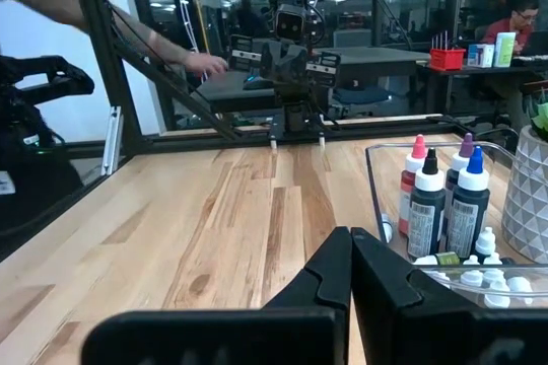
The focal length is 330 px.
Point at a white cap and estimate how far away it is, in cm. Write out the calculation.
Pixel: (485, 242)
Opposite edges: (485, 229), (485, 254)
Size in pixels = 254 − 229 = 25 px
Physical size ≈ 2.5 cm
Depth = focal length × physical size / size in pixels = 330 × 2.5 / 25 = 33.0 cm
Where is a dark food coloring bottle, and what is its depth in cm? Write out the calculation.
Pixel: (470, 201)
Opposite edges: (458, 255), (479, 147)
Size in pixels = √((479 − 458)² + (255 − 147)²) = 110 px
Physical size ≈ 11.3 cm
Depth = focal length × physical size / size in pixels = 330 × 11.3 / 110 = 33.9 cm
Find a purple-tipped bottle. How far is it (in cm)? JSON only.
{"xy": [461, 157], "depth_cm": 36.0}
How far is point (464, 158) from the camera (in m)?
0.356
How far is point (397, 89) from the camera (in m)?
2.158
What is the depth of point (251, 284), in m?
0.319
